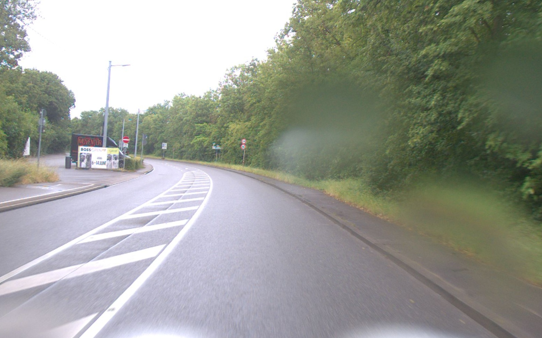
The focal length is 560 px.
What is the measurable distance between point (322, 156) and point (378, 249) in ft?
70.5

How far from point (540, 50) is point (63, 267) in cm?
1025

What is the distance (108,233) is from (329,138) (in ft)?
65.1

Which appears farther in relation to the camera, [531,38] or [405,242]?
[531,38]

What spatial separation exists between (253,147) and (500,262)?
61550 millimetres

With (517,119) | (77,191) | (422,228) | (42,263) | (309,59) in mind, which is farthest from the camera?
(309,59)

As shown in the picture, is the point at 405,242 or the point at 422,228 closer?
the point at 405,242

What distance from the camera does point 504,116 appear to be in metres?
12.3

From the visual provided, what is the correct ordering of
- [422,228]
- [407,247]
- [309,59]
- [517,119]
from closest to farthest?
[407,247]
[422,228]
[517,119]
[309,59]

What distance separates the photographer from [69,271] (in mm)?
7596

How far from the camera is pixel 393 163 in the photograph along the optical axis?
1950 cm

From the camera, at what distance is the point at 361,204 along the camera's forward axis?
18.2 metres

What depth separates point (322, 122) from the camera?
29905mm

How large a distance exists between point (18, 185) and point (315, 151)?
18.9 metres

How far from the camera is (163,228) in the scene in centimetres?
1276

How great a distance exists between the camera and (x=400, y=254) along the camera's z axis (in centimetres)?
898

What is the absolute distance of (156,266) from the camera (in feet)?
26.6

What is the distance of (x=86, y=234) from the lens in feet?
37.6

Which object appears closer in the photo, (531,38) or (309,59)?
(531,38)

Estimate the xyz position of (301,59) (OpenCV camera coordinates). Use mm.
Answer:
(2573, -9009, 48344)

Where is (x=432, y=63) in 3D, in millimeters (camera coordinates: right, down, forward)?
(4470, -2792, 15557)

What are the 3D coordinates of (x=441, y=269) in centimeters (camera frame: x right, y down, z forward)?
(231, 130, 767)

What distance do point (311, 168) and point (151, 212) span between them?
22343mm
